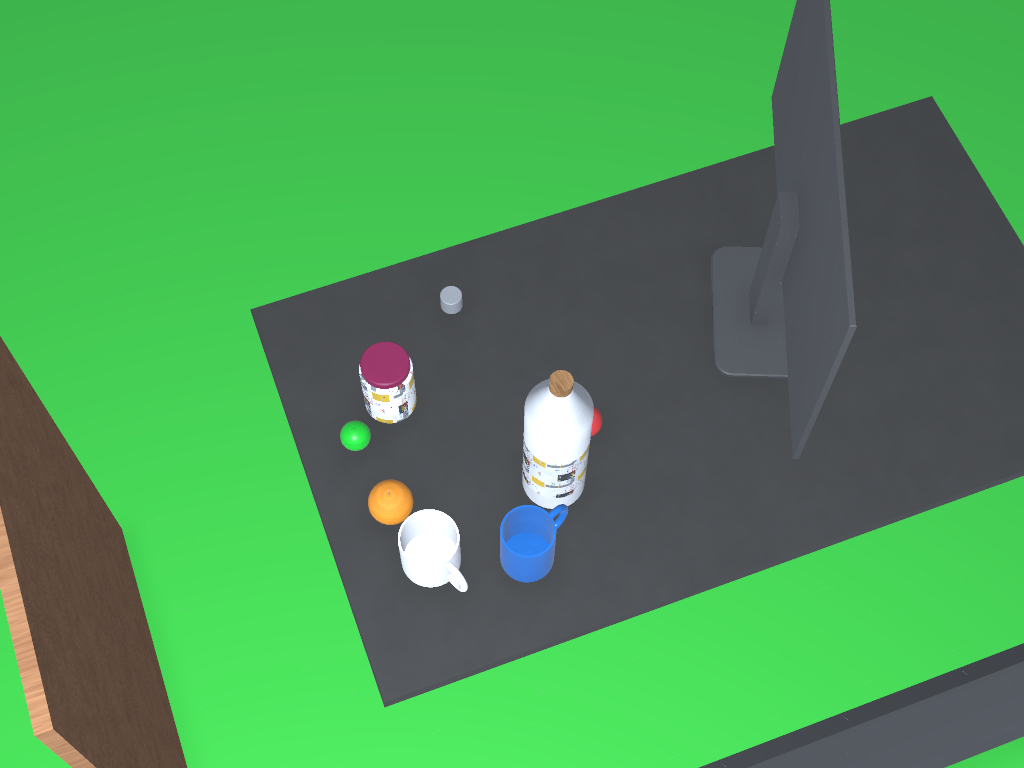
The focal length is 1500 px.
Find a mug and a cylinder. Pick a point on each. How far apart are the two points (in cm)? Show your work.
Mug: at (529, 540), depth ≈ 206.8 cm
Cylinder: at (451, 299), depth ≈ 220.8 cm
Gap in the image plane ≈ 35.8 cm
Depth gap = 220.8 - 206.8 = 14.0 cm
Straight-line distance = √(gap in the image plane² + depth gap²) = √(35.8² + 14.0²) = 38.4 cm
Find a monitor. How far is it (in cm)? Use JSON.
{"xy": [794, 241], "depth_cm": 200.5}
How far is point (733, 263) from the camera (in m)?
2.26
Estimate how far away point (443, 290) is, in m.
2.21
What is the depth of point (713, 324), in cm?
221.7
